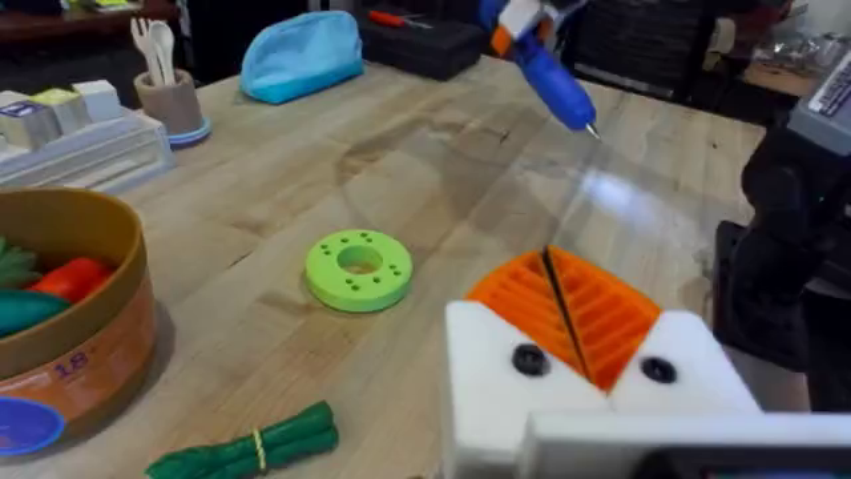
Q1. What's the lime-green disc at (x=359, y=268)'s width? Answer in a sentence.
A1. The width of the lime-green disc at (x=359, y=268) is 3.3 inches.

Q2. What's the range from the camera to the beige cup at (x=169, y=101)? Answer in a sentence.
A2. The photo places the beige cup at (x=169, y=101) at a depth of 20.7 inches.

Q3. Looking at this photo, what's the depth of the lime-green disc at (x=359, y=268)? Answer in a sentence.
A3. The camera depth at the lime-green disc at (x=359, y=268) is 16.5 inches.

Q4. distance from the lime-green disc at (x=359, y=268) to the green vegetable at (x=302, y=437)? Answer in a sentence.
A4. The Euclidean distance from the lime-green disc at (x=359, y=268) to the green vegetable at (x=302, y=437) measures 6.6 inches.

